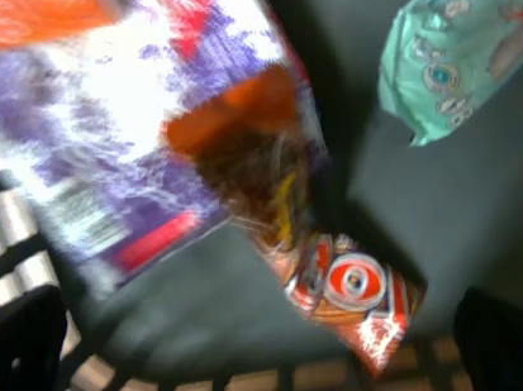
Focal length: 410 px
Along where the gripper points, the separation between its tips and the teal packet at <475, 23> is 4.0 inches.
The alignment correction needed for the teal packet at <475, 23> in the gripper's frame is 3.5 inches to the right and 2.0 inches up.
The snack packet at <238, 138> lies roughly 2.3 inches from the fingertips.
